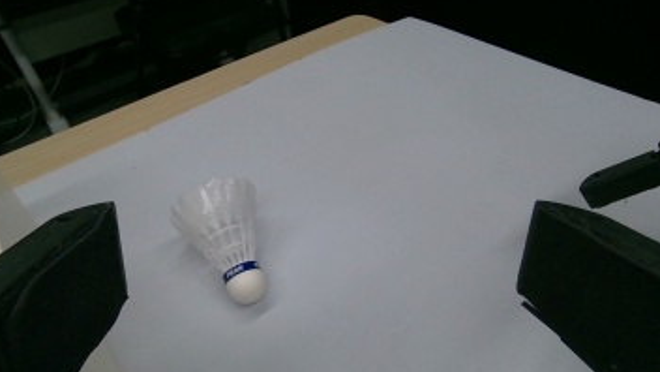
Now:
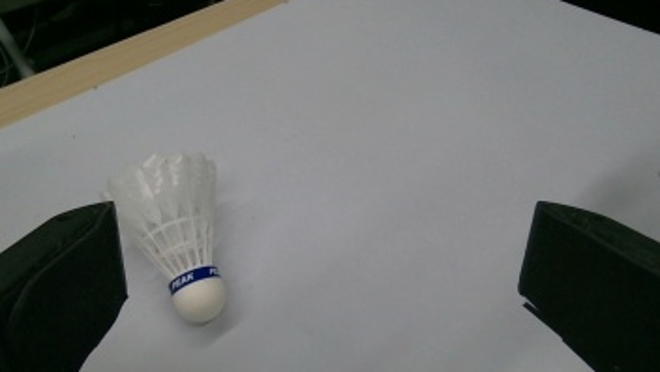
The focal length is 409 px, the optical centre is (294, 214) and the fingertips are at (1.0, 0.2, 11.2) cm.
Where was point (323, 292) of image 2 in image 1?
[341, 282]
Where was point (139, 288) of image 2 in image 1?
[196, 281]
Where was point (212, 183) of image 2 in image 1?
[253, 200]
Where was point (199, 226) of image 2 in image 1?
[246, 231]
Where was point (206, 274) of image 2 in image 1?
[251, 266]
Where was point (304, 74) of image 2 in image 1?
[321, 117]
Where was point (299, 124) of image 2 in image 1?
[319, 156]
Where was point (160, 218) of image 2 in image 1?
[218, 225]
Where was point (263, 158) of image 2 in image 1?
[290, 183]
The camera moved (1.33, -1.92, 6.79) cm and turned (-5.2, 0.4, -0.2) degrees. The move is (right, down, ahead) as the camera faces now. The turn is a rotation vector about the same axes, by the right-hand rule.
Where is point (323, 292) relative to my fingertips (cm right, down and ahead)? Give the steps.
Match in image 1: (341, 282)
Lens distortion: small
Corrected for the turn = (341, 282) rotated by (5.2, -0.4, 0.2) degrees = (337, 244)
Disparity in y = 244 - 292 = -48 px
Pixels from centre = 244 - 214 = 30 px
Depth = (focal length × move down - pixels from centre × move ahead) / disparity = (409 × (-1.92) - 30 × 6.79) / (-48) = (-785.28 - 203.7) / (-48) = -988.98 / (-48) = 20.6 cm
Right of the camera = (x - centre x) × depth / focal length = (323 - 294) × 20.6 / 409 = 1.5 cm
Down from the camera = (y - centre y) × depth / focal length = (292 - 214) × 20.6 / 409 = 3.9 cm
From the fingertips = (right, down, depth) - fingertips = (1.5, 3.9, 20.6) - (1.0, 0.2, 11.2) = (0.5, 3.7, 9.4) cm
Between the fingers? no
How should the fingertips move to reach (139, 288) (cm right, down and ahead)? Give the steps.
Match in image 1: (196, 281)
Lens distortion: small
Corrected for the turn = (196, 281) rotated by (5.2, -0.4, 0.2) degrees = (194, 243)
Disparity in x = 194 - 139 = 55 px
Pixels from centre = 194 - 294 = -100 px
Depth = (focal length × move right - pixels from centre × move ahead) / disparity = (409 × 1.33 - (-100) × 6.79) / 55 = (543.97 - (-679)) / 55 = 1222.97 / 55 = 22.2 cm
Right of the camera = (x - centre x) × depth / focal length = (139 - 294) × 22.2 / 409 = -8.4 cm
Down from the camera = (y - centre y) × depth / focal length = (288 - 214) × 22.2 / 409 = 4.0 cm
From the fingertips = (right, down, depth) - fingertips = (-8.4, 4.0, 22.2) - (1.0, 0.2, 11.2) = (-9.4, 3.8, 11.0) cm
Between the fingers? no
